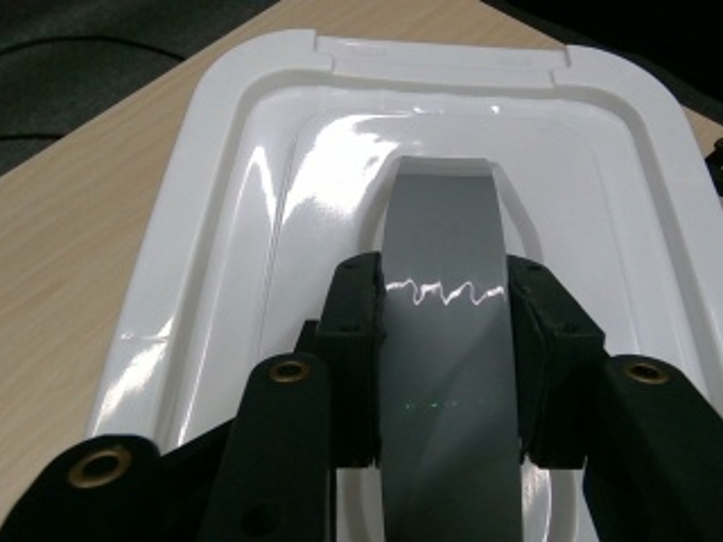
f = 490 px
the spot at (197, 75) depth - 44.6 cm
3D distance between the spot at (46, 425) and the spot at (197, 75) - 30.6 cm
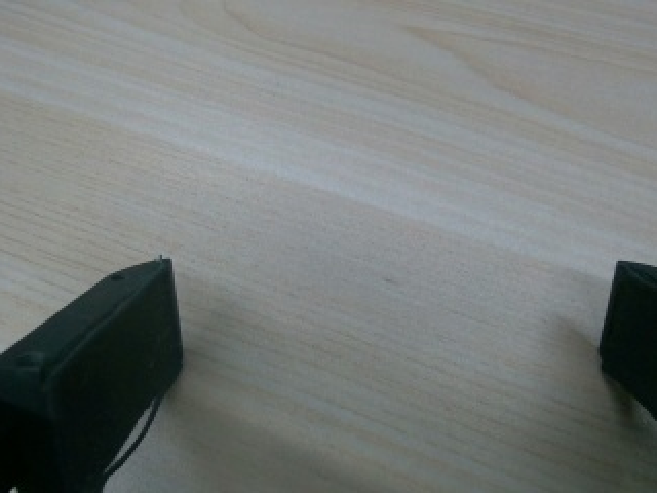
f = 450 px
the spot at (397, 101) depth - 13.2 cm
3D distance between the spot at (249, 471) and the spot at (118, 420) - 3.5 cm
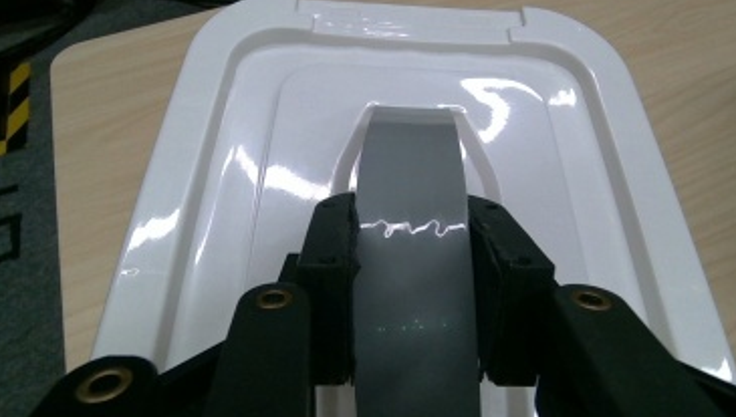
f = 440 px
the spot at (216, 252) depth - 12.2 cm
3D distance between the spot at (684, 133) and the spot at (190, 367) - 33.9 cm
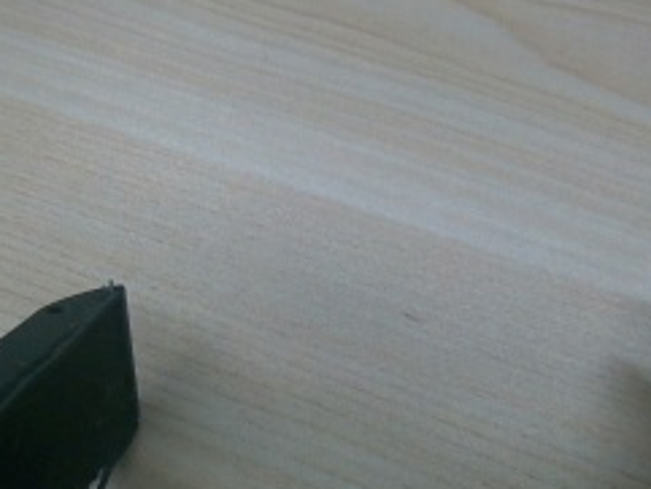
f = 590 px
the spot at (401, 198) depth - 11.8 cm
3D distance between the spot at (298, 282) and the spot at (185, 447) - 3.5 cm
